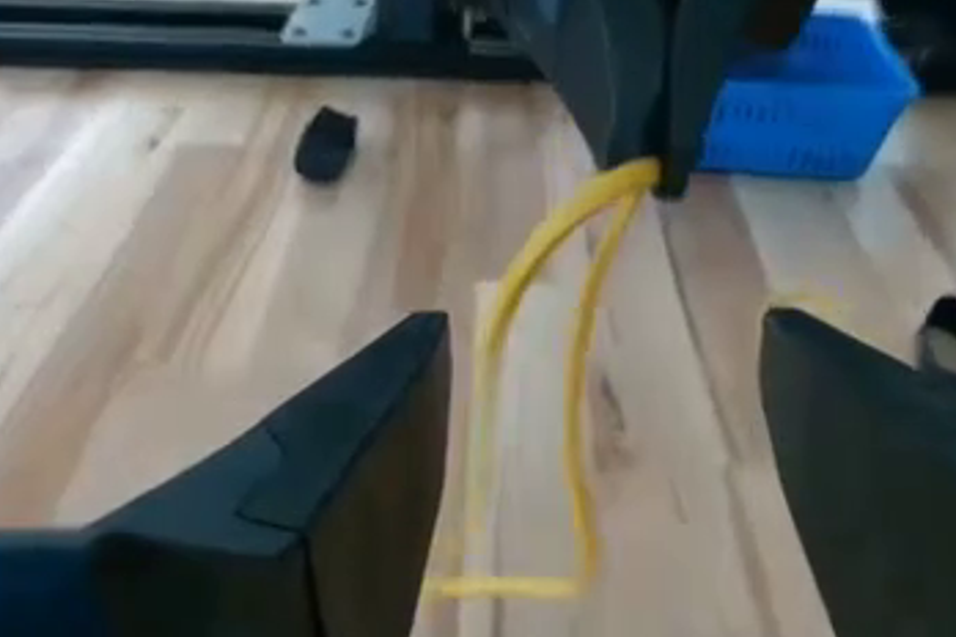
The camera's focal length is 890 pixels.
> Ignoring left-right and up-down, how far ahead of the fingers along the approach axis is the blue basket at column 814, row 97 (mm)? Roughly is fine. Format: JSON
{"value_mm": 338}
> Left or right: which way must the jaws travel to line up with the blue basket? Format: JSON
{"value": "right"}
